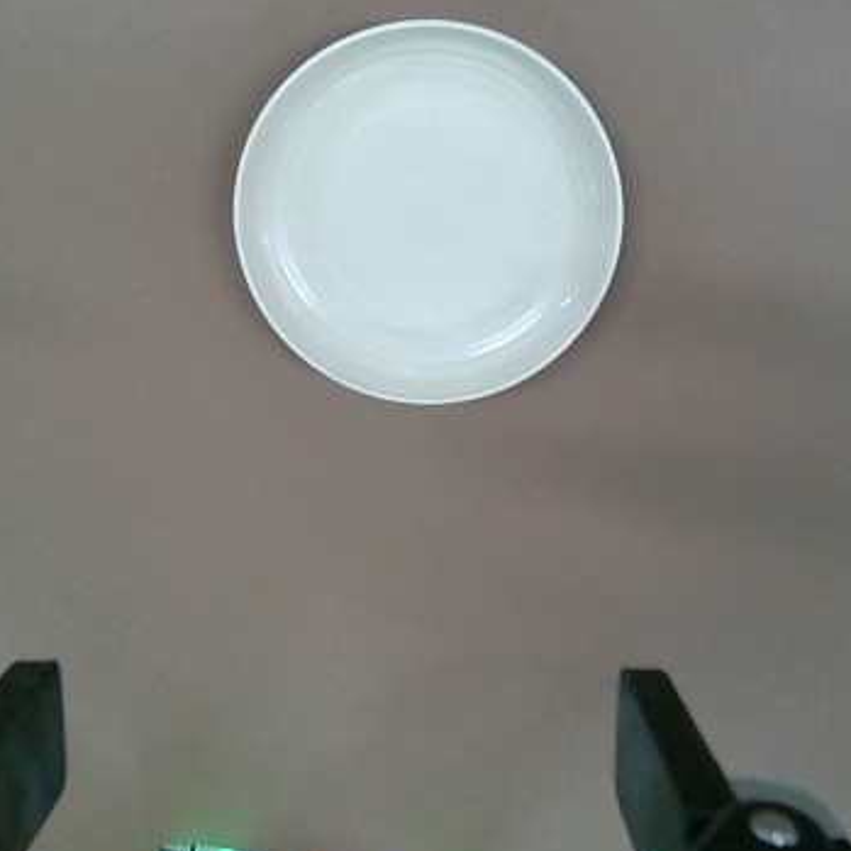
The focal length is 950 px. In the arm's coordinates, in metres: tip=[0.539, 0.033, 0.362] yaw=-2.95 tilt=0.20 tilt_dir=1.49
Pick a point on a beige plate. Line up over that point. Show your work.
Beige plate: pixel (427, 215)
Spot straight below the gripper: (418, 252)
Error right in the picture ≈ 0.005 m
Error up in the picture ≈ 0.020 m
Picture right, in the arm's axes = (cos(yaw), sin(yaw)) = (cos(-2.95), sin(-2.95)) = (-0.982, -0.190)
Picture up, in the arm's axes = (-sin(yaw), cos(yaw)) = (0.190, -0.982)
Move = error right × picture right + error up × picture up = 0.005 × (-0.982, -0.190) + 0.020 × (0.190, -0.982) = (-0.001, -0.021) m
Goal = tip + move = (0.539, 0.033) + (-0.001, -0.021) = (0.538, 0.012) m
Length of the move = √((-0.001)² + (-0.021)²) = 0.021 m
Already lined up (within 0.02 m)? 0.021 ≥ 0.02, so no
